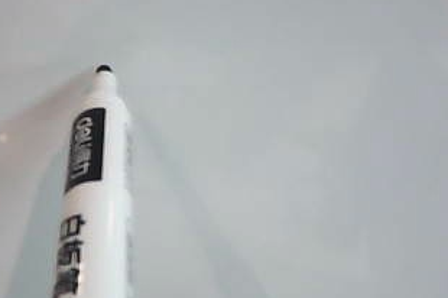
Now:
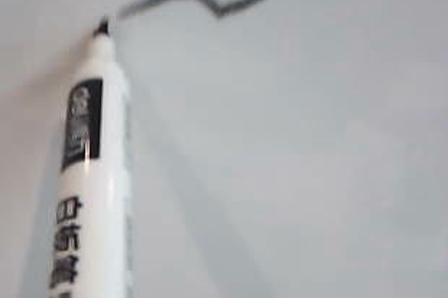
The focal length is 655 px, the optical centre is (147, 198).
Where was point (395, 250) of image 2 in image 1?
[273, 293]
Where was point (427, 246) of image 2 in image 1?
[298, 289]
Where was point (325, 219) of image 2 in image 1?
[214, 270]
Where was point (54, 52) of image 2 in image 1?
out of view
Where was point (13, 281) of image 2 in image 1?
out of view
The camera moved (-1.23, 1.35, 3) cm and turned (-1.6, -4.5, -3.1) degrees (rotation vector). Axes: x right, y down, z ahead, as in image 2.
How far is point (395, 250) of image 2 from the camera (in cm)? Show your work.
Match in image 1: (273, 293)
Lens distortion: small
Without the rotation = (273, 293) rotated by (1.6, 4.5, 3.1) degrees = (322, 284)
Disparity in x = 322 - 395 = -73 px
Pixels from centre = 322 - 147 = 175 px
Depth = (focal length * move right - pixels from centre * move ahead) / disparity = (655 * (-1.23) - 175 * 3) / (-73) = (-805.65 - 525) / (-73) = -1330.65 / (-73) = 18.2 cm
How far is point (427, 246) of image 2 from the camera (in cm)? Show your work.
Match in image 1: (298, 289)
Lens distortion: small
Without the rotation = (298, 289) rotated by (1.6, 4.5, 3.1) degrees = (348, 282)
Disparity in x = 348 - 427 = -79 px
Pixels from centre = 348 - 147 = 201 px
Depth = (focal length * move right - pixels from centre * move ahead) / disparity = (655 * (-1.23) - 201 * 3) / (-79) = (-805.65 - 603) / (-79) = -1408.65 / (-79) = 17.8 cm
